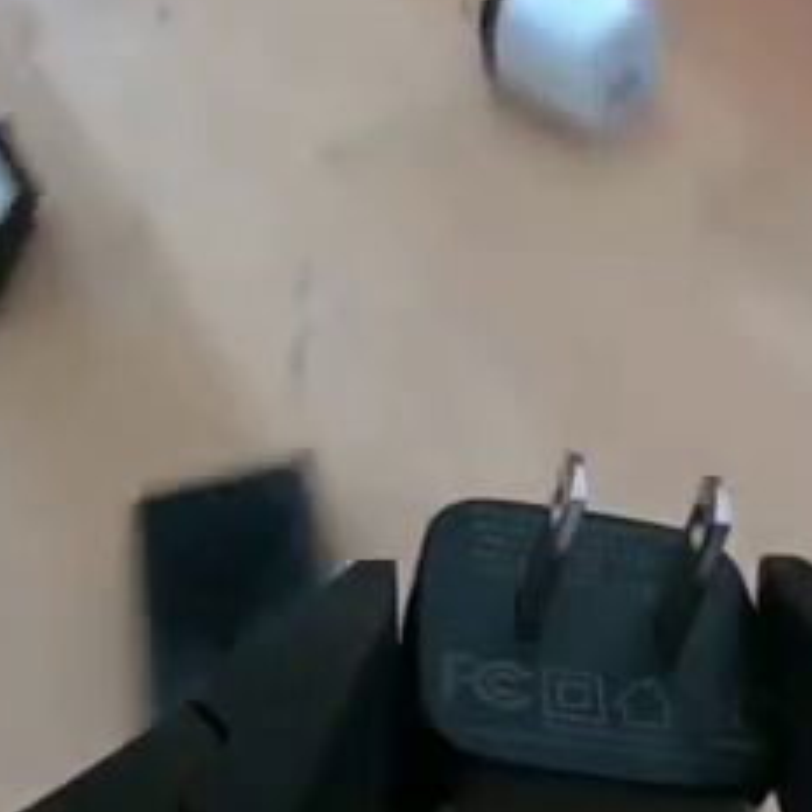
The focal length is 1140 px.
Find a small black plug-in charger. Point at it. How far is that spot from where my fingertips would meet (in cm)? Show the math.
Where the fingertips would meet: pixel (574, 604), depth ≈ 10.9 cm
Small black plug-in charger: pixel (586, 754), depth ≈ 9.0 cm
Forward = object depth − fingertip depth = 9.0 − 10.9 = -1.9 cm
Right of the fingertips ≈ -0.1 cm
Down from the fingertips ≈ 0.9 cm
Distance = √(forward² + right² + down²) = √((-1.9)² + (-0.1)² + 0.9²) = 2.1 cm
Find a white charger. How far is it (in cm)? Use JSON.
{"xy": [572, 22], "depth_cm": 25.8}
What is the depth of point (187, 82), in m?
0.308
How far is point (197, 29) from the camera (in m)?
0.322
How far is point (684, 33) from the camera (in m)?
0.295
